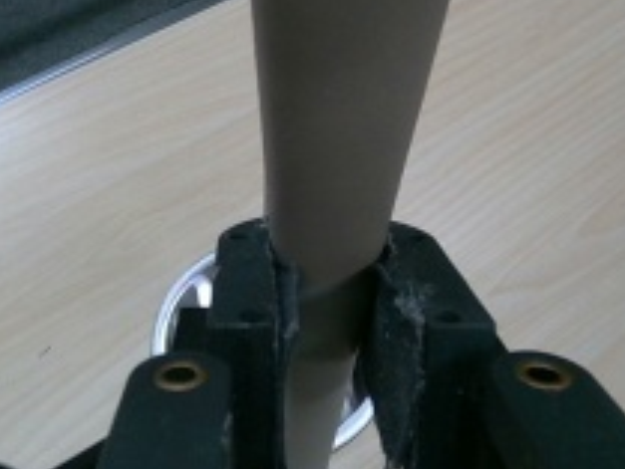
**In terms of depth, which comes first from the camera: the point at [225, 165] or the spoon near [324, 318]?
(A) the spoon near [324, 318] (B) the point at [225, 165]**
(A) the spoon near [324, 318]

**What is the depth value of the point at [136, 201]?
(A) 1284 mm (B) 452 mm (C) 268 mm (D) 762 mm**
(B) 452 mm

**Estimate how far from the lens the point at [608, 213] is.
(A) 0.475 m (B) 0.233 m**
(A) 0.475 m

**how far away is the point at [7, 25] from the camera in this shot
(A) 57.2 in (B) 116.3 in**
(A) 57.2 in

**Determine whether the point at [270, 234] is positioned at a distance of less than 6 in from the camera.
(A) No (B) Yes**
(B) Yes

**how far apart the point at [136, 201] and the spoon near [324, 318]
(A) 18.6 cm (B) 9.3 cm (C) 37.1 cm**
(C) 37.1 cm

